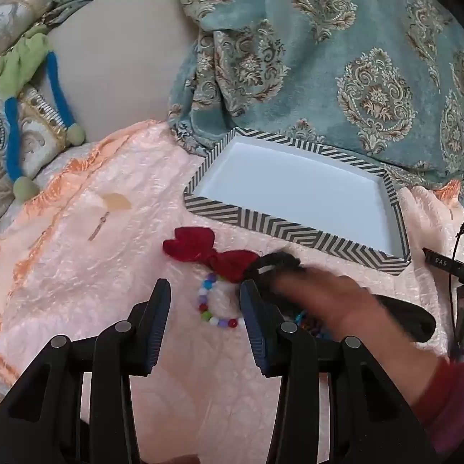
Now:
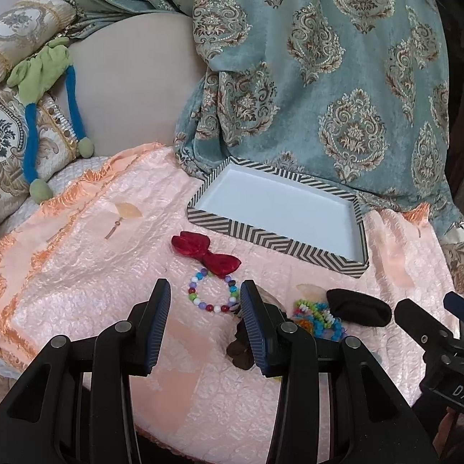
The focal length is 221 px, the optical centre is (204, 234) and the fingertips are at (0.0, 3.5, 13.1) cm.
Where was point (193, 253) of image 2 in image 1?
[193, 256]
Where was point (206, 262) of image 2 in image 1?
[212, 265]
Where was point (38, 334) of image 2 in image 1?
[22, 361]
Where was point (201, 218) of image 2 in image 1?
[203, 206]
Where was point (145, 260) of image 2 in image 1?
[130, 271]
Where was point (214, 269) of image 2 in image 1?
[224, 273]
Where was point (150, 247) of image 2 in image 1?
[136, 252]
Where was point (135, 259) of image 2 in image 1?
[118, 269]
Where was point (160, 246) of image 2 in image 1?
[148, 249]
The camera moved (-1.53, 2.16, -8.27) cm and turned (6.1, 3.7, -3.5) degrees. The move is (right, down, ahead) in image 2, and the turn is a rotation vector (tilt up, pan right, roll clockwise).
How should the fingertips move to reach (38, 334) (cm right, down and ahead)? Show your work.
In image 1: (22, 361)
Lens distortion: too large to triangulate
Estimated depth ≈ 21.1 cm
Right of the camera ≈ -22.1 cm
Down from the camera ≈ 13.4 cm
Offset = (right, down, depth) - fingertips = (-22.1, 13.4, 21.1) - (0.0, 3.5, 13.1) = (-22.1, 9.9, 8.0) cm
Would the fingertips close on that exact spot? no
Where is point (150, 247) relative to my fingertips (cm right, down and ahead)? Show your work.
In image 1: (136, 252)
Lens distortion: small
Corrected for the turn = (136, 252) rotated by (-6.1, -3.7, 3.5) degrees = (117, 272)
Parallax in x = 117 - 150 = -33 px
Pixels from centre = 117 - 204 = -87 px
Depth = (focal length * move right - pixels from centre * move ahead) / parallax = (221 * (-1.53) - (-87) * (-8.27)) / (-33) = (-338.13 - 719.49) / (-33) = -1057.62 / (-33) = 32.0 cm
Right of the camera = (x - centre x) * depth / focal length = (150 - 204) * 32.0 / 221 = -7.8 cm
Down from the camera = (y - centre y) * depth / focal length = (247 - 234) * 32.0 / 221 = 1.9 cm
Offset = (right, down, depth) - fingertips = (-7.8, 1.9, 32.0) - (0.0, 3.5, 13.1) = (-7.8, -1.6, 18.9) cm
Would the fingertips close on that exact spot? no
